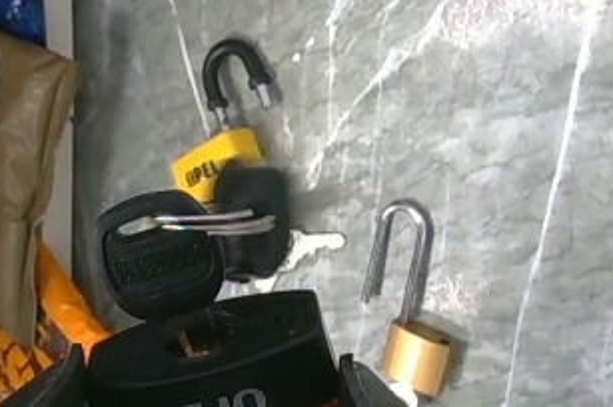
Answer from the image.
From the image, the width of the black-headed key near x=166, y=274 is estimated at 2.1 centimetres.
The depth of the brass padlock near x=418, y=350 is 34.4 centimetres.
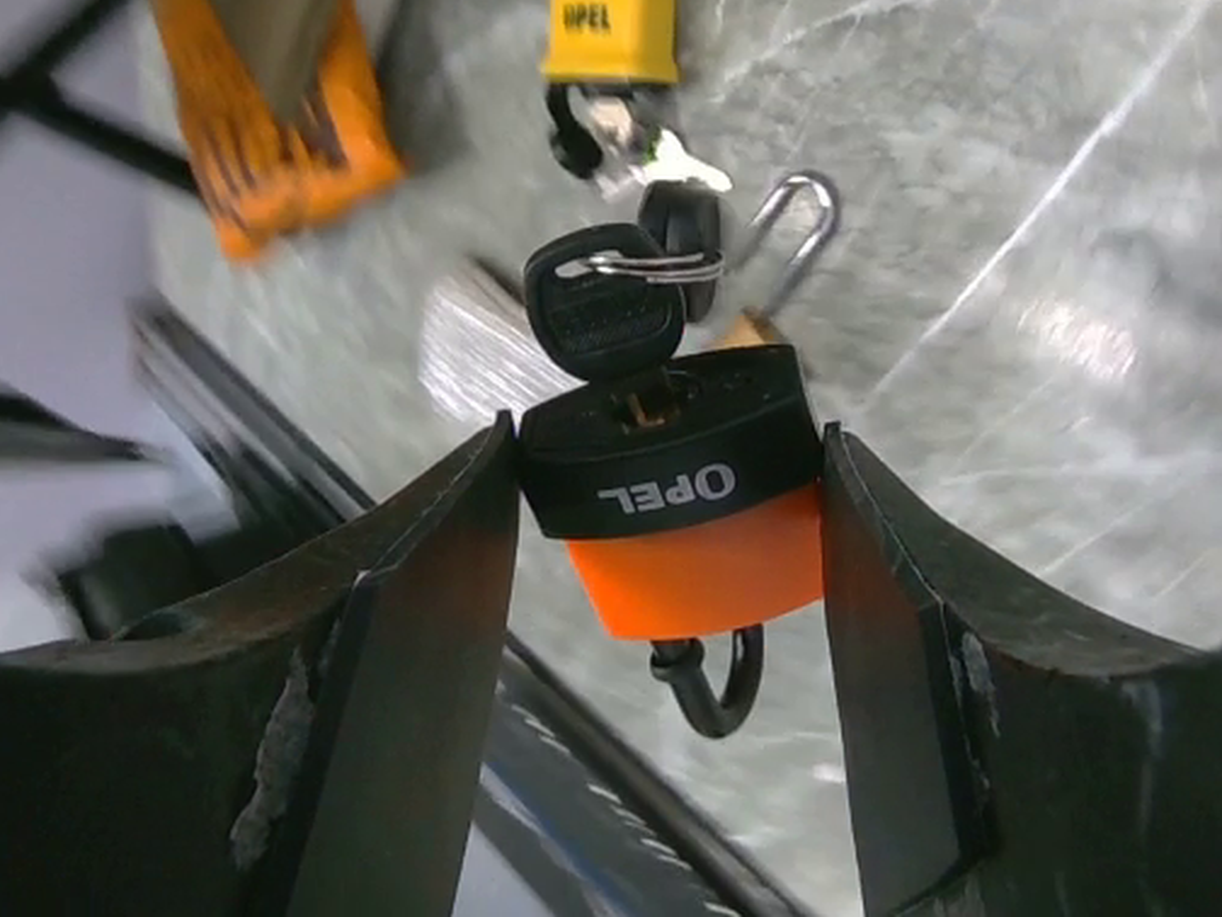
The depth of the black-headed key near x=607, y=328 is 14.2 centimetres.
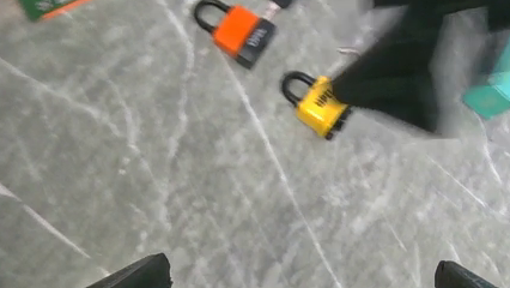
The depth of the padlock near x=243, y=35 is 41.5 centimetres.
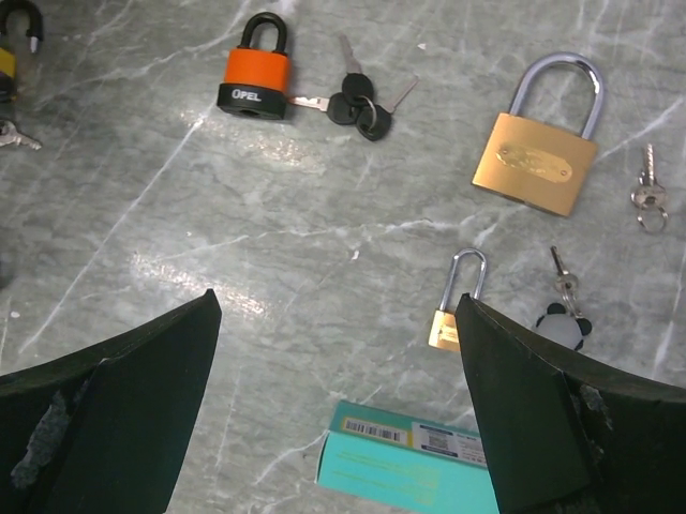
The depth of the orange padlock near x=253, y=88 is 28.4 centimetres.
